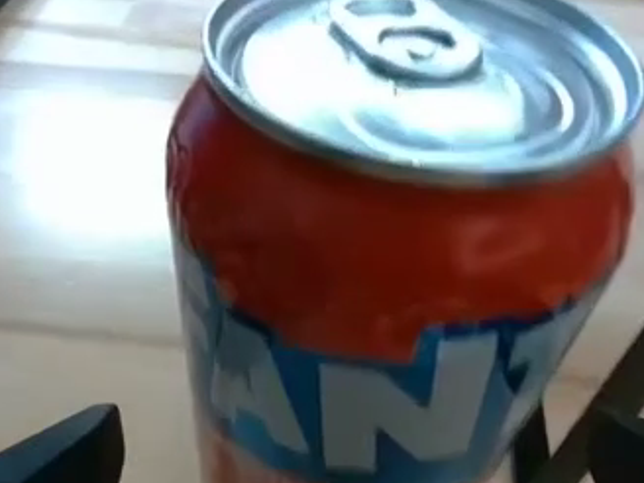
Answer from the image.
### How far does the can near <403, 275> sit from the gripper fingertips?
43 mm

